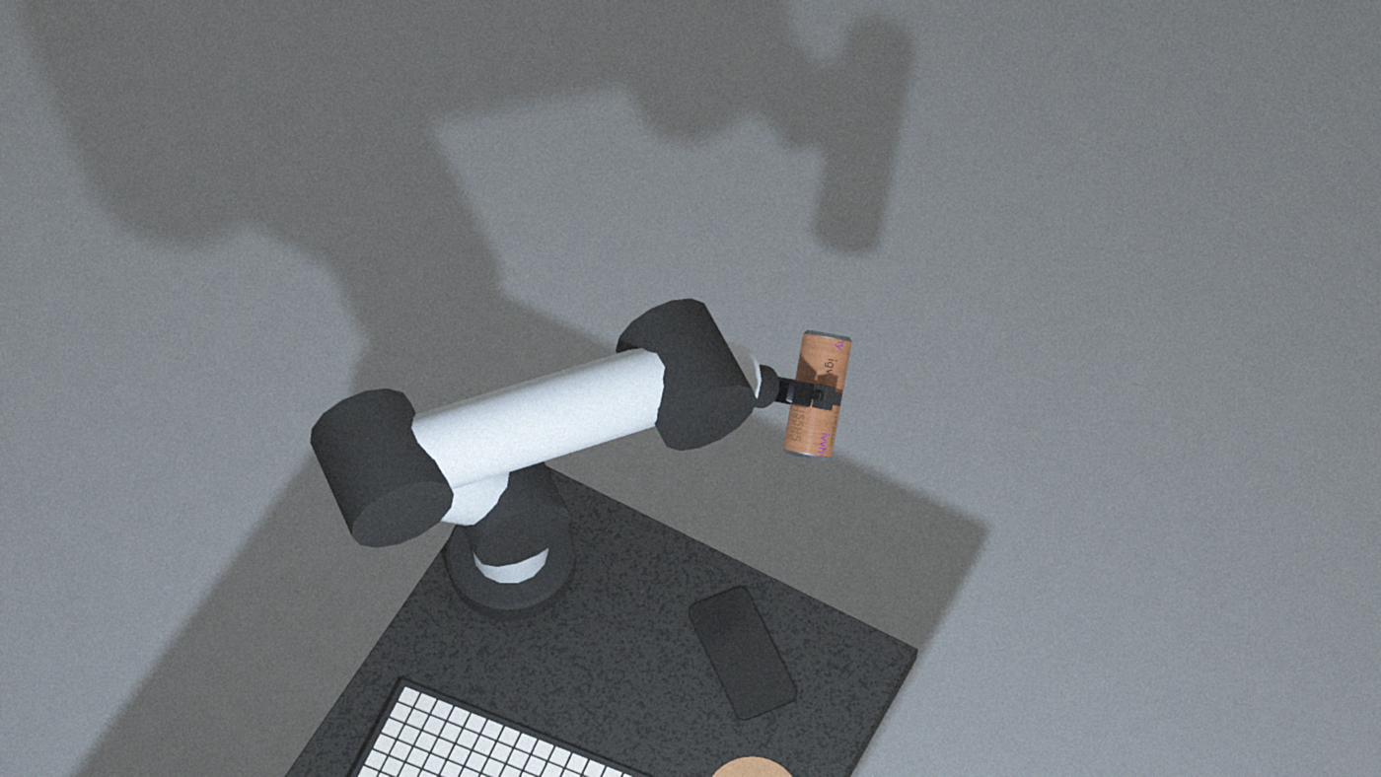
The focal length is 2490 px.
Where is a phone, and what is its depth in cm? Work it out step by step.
Position in the image: (742, 654)
Edges: (715, 596), (769, 710)
Apparent size = sqrt((769 - 715)^2 + (710 - 596)^2) = 126 px
Physical size: about 13.9 cm
Distance = focal length * physical size / apparent size = 2490 * 13.9 / 126 = 274.7 cm
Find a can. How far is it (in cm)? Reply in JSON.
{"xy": [822, 370], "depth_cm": 263.0}
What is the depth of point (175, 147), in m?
3.737
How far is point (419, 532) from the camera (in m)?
2.403
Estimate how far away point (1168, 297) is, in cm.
358.7
